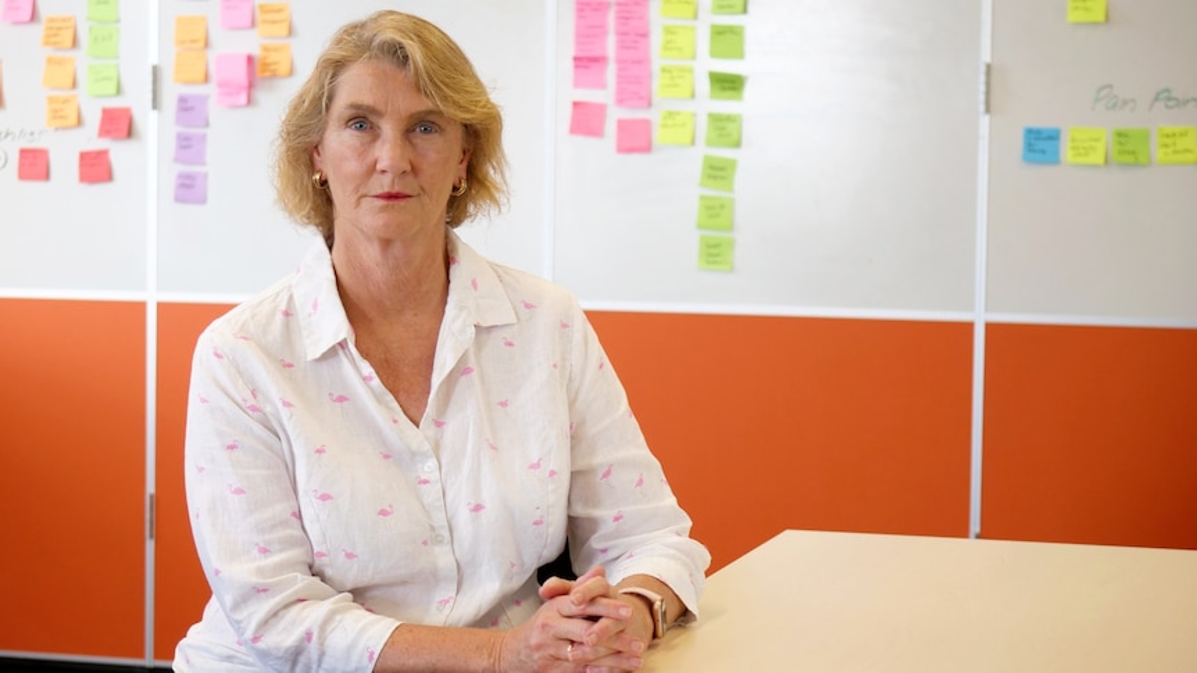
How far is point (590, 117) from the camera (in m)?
3.420
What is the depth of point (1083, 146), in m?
3.219
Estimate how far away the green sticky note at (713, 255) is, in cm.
339.5
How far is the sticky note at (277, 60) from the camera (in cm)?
353.3
